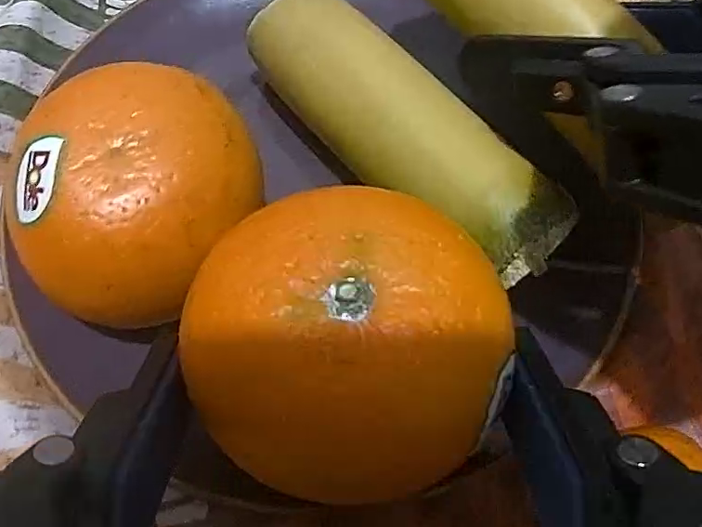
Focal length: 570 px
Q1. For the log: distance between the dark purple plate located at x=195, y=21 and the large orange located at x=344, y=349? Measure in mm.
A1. ~150mm

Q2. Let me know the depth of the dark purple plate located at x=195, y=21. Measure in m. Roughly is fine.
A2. ~0.20m

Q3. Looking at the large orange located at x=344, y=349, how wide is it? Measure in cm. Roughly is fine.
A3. ~6cm

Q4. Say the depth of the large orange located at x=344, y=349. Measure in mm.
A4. ~85mm

